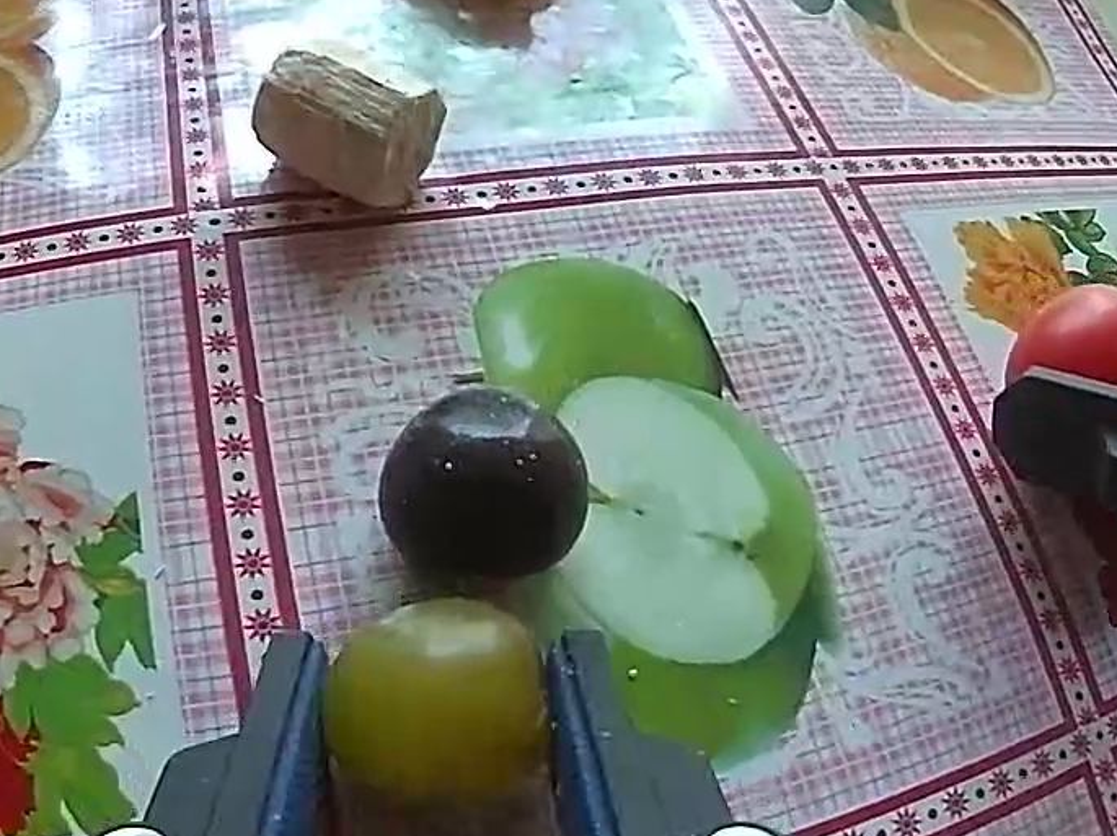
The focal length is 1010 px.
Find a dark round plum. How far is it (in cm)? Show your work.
Location: (486, 486)
Endpoints: (380, 483), (587, 483)
Size in pixels = 587 − 380 = 207 px
Actual size ≈ 2.7 cm
Depth = focal length × actual size ÷ size in pixels = 1010 × 2.7 ÷ 207 = 13.2 cm
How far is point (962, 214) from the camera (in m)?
0.190
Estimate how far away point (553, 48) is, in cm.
20.1
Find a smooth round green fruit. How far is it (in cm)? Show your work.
Location: (432, 706)
Endpoints: (323, 699), (542, 699)
Size in pixels = 542 − 323 = 219 px
Actual size ≈ 2.5 cm
Depth = focal length × actual size ÷ size in pixels = 1010 × 2.5 ÷ 219 = 11.5 cm
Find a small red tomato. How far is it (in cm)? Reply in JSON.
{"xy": [1094, 331], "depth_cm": 14.1}
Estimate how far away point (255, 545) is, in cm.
14.1
